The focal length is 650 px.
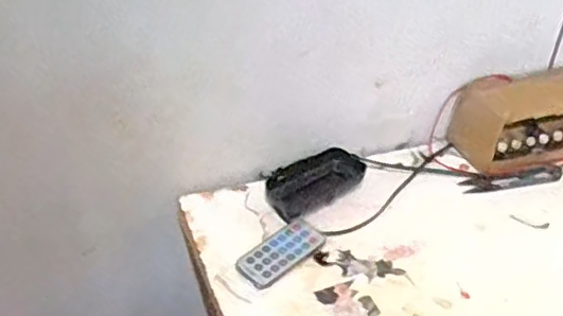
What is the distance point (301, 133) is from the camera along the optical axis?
695 mm

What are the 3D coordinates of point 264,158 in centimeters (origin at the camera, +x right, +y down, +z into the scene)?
(-1.8, 0.1, 69.8)

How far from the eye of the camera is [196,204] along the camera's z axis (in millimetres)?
632

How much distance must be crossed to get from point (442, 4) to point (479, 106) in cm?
11.6

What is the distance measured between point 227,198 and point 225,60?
5.35 inches

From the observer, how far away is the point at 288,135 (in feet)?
2.269

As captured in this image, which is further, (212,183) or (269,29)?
(212,183)

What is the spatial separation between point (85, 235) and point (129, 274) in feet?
0.281

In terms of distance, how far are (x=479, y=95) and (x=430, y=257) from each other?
197 mm

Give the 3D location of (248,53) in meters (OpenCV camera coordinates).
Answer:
(-0.031, -0.098, 0.610)

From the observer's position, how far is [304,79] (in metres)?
0.655

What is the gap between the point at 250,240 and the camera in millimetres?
607

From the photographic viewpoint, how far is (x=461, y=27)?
2.228 feet

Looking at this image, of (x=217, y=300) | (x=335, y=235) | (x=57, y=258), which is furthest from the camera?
(x=57, y=258)

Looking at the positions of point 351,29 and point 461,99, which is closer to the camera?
point 351,29

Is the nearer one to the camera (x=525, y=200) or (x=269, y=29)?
(x=269, y=29)

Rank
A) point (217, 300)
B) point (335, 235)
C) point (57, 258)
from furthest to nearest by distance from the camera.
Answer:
point (57, 258), point (335, 235), point (217, 300)

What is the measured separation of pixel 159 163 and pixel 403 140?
273 mm

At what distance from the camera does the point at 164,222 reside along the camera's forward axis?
0.703 m

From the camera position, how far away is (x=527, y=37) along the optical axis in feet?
2.331

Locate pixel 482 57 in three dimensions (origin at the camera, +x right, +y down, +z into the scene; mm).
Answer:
(218, -108, 707)

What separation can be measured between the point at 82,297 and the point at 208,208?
21.2 centimetres

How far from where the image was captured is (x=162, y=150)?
2.088ft
